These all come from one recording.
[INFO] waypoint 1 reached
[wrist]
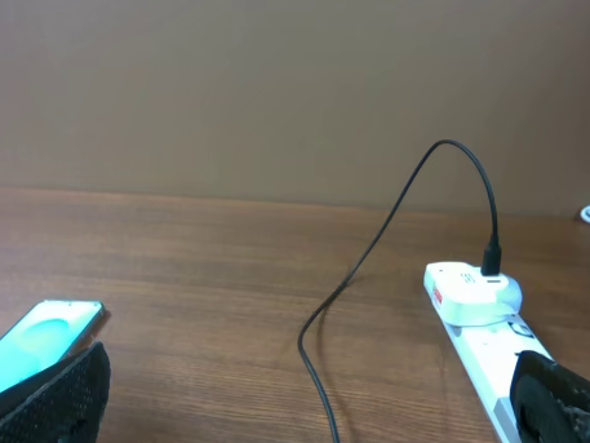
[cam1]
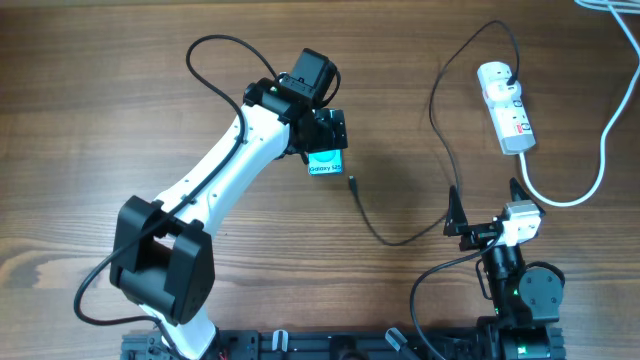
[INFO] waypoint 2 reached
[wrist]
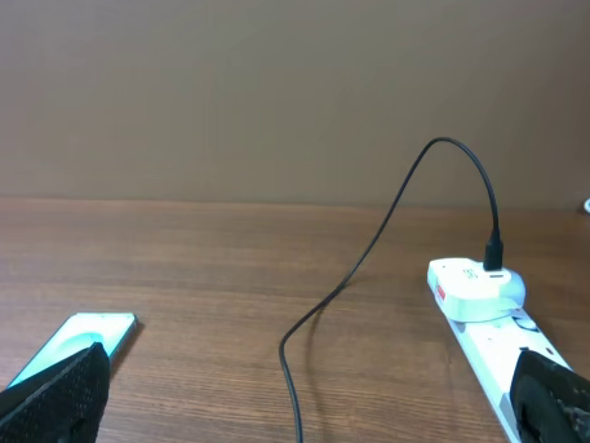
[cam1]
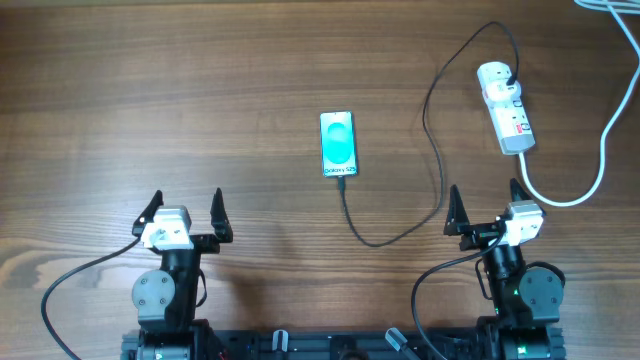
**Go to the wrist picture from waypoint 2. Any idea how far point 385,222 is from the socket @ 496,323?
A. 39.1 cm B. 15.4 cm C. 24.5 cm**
C

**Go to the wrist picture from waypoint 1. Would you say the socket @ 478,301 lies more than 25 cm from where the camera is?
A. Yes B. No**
A

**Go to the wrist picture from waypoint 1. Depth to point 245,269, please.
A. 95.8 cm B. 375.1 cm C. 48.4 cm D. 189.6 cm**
C

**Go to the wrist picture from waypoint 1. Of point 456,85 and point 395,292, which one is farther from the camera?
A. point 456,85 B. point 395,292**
A

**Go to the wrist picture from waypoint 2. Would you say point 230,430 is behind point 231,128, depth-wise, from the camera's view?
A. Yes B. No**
B

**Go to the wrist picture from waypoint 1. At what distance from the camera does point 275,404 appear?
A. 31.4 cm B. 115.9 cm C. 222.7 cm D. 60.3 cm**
A

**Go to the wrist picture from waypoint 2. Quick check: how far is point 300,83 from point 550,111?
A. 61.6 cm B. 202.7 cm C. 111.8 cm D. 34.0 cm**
D

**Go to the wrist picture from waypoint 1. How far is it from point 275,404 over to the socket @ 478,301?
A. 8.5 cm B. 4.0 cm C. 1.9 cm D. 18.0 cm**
D

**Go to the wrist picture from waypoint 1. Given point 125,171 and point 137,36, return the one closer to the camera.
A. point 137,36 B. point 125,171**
A

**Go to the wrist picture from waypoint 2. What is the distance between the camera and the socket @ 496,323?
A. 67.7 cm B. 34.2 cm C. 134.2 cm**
B

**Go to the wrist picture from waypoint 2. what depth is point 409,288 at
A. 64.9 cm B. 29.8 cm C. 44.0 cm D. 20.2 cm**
C

